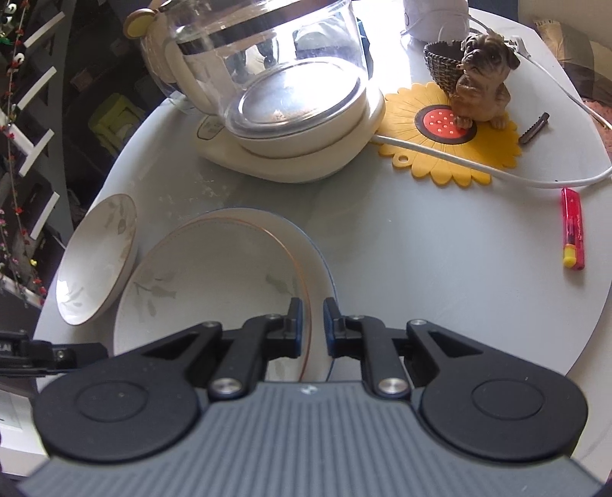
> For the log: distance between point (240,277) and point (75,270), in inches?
about 11.6 in
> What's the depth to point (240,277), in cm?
about 22.3 cm
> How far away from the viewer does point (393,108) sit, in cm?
about 29.8 cm
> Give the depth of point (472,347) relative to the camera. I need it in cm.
about 6.8 cm
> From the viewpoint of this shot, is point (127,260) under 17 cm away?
no
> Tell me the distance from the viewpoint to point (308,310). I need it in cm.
about 15.6 cm
